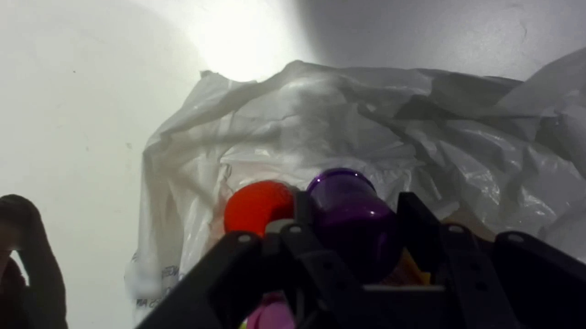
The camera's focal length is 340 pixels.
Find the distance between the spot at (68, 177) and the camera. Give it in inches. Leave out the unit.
8.6
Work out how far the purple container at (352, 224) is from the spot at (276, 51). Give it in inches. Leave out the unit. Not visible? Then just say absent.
4.3
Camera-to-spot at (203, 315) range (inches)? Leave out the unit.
3.3
